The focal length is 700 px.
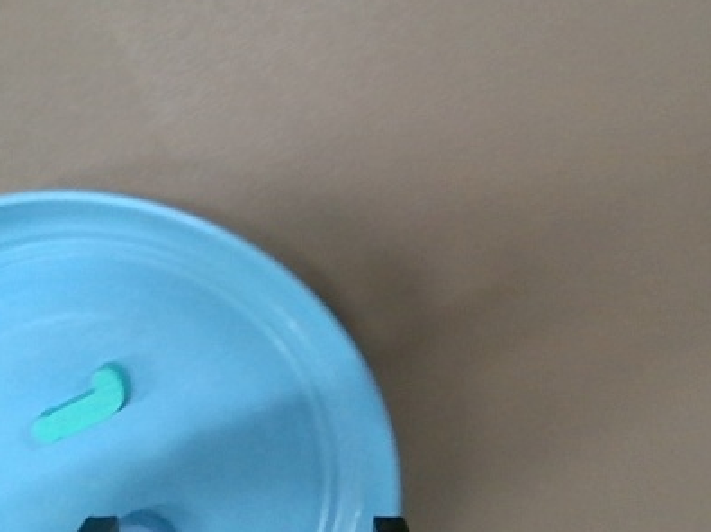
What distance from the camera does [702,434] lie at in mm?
259

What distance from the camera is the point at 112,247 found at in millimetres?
207

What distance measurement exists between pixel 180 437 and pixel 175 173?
0.281ft

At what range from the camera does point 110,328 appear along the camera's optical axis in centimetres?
21.4

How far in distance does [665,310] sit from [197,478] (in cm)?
16.9

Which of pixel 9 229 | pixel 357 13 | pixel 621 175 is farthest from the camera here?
pixel 621 175

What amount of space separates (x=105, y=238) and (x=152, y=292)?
0.073 ft

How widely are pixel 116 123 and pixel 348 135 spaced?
7.3 centimetres

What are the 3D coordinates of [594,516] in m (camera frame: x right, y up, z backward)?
(0.086, -0.091, -0.257)

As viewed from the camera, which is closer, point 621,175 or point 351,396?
point 351,396

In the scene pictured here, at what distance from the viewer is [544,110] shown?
0.765ft

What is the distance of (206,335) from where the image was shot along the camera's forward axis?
219 millimetres

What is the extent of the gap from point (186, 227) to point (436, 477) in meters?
0.124

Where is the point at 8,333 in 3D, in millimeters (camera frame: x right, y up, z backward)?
(-109, -21, -209)

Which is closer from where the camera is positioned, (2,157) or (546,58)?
(2,157)

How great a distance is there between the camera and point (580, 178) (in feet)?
0.782

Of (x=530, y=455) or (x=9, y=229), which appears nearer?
(x=9, y=229)

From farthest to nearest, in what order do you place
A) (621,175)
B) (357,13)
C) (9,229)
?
1. (621,175)
2. (357,13)
3. (9,229)

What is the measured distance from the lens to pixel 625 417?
0.831ft

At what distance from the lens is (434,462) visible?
0.802ft

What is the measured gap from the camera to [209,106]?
0.216 metres

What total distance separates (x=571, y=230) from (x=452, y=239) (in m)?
0.040

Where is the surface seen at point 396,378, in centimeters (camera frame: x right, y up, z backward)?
(1.4, -3.8, -23.8)
